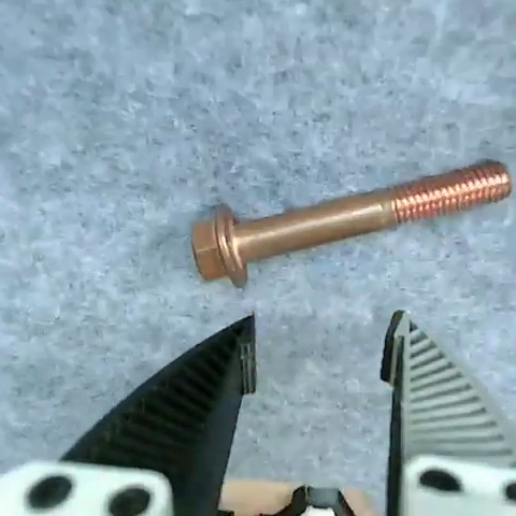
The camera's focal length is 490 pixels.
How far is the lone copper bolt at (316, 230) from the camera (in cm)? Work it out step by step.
True size: about 7.2 cm
Edges: (193, 252), (499, 200)
Size in the image = sqrt((499 - 193)^2 + (252 - 200)^2) = 310 px
Depth = focal length * true size / size in the image = 490 * 7.2 / 310 = 11.4 cm
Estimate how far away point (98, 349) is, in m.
0.15
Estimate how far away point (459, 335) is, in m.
0.14
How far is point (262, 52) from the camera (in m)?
0.10
